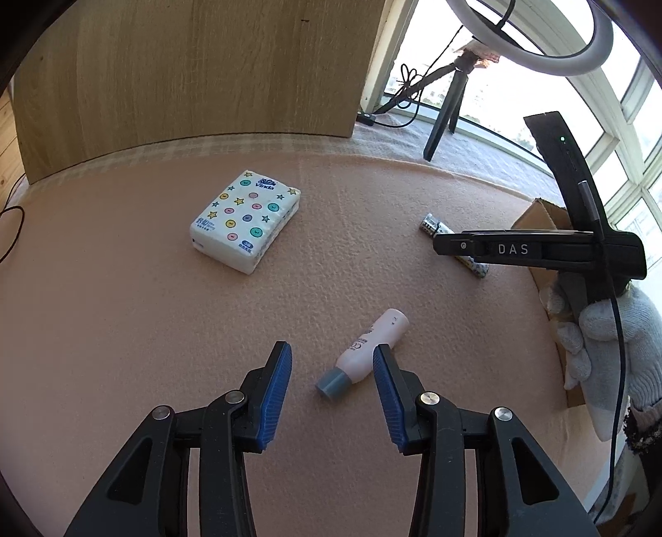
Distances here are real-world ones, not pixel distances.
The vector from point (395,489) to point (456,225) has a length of 10.0 inches.
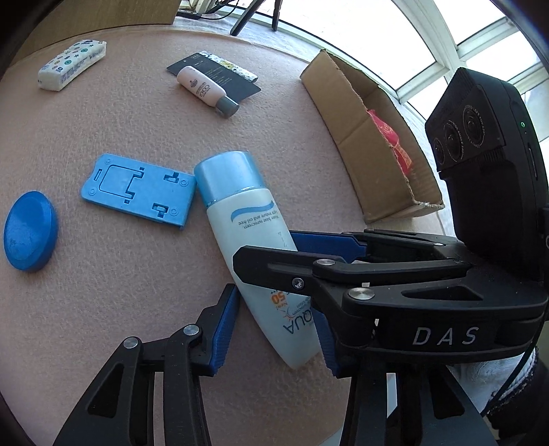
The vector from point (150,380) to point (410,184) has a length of 15.5 inches.
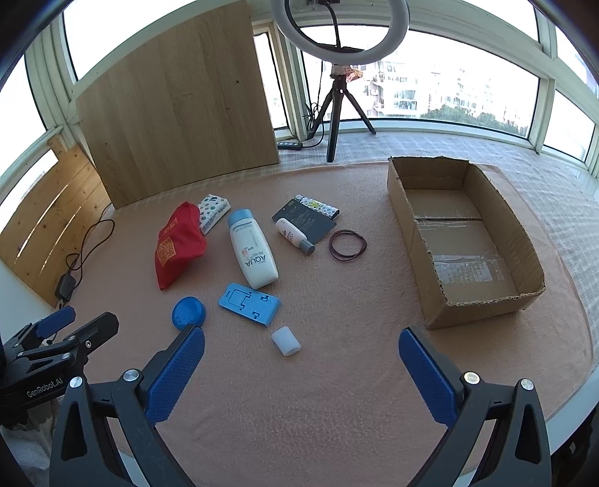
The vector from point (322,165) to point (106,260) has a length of 21.4 inches.
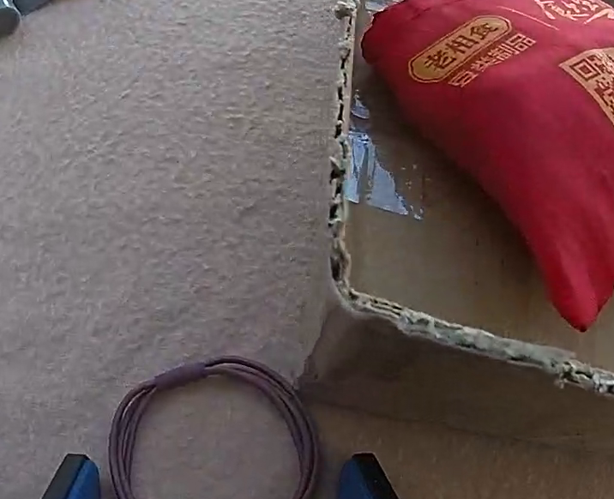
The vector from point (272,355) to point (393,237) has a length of 1.9 inches.
